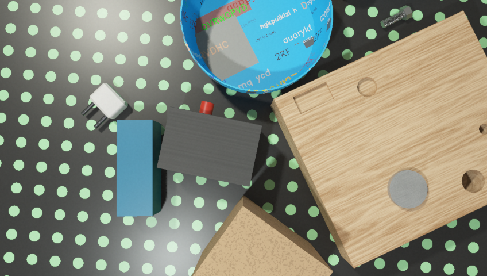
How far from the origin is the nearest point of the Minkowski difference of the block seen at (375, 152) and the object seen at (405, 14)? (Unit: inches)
0.8 inches
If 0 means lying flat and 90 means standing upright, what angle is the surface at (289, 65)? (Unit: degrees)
0°
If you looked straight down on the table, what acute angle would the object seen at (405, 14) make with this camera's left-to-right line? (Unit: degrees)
27°
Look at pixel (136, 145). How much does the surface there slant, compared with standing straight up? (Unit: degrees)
90°
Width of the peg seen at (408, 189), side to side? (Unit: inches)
1.4 inches
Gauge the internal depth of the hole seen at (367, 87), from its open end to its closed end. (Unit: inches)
0.2 inches
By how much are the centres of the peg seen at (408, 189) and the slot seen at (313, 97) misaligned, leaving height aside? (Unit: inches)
4.7 inches
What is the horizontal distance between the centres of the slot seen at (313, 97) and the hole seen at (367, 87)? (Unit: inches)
2.0 inches
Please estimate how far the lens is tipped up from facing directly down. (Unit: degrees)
3°
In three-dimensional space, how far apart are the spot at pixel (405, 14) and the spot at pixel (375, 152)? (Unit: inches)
6.2 inches
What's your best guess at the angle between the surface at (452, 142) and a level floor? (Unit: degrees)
0°
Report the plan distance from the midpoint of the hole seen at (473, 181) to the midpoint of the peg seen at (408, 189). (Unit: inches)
2.5 inches
